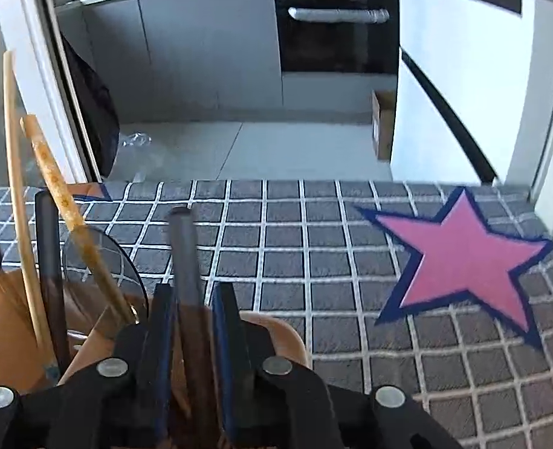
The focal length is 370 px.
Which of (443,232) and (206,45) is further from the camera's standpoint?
(206,45)

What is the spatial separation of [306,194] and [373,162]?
3.972 feet

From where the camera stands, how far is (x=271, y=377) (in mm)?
78

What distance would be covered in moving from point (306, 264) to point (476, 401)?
19.4 cm

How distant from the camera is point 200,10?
4.967ft

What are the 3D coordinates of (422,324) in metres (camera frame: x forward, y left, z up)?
(0.280, -0.122, -0.080)

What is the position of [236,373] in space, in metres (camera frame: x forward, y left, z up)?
(0.080, 0.008, -0.034)

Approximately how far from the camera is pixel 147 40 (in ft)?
5.313

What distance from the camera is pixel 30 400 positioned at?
0.203 feet

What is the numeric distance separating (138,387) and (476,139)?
65.2 cm

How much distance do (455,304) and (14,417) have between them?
318mm

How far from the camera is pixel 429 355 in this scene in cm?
25.6

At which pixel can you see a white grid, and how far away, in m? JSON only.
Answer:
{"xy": [411, 364], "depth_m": 0.253}

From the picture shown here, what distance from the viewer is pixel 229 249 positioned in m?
0.355

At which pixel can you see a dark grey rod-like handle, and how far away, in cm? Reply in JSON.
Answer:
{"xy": [184, 268], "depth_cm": 12.2}

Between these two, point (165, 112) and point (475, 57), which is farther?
point (165, 112)

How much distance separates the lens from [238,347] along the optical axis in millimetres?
89

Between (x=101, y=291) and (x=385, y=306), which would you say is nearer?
(x=101, y=291)

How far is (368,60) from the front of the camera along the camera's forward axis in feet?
5.299
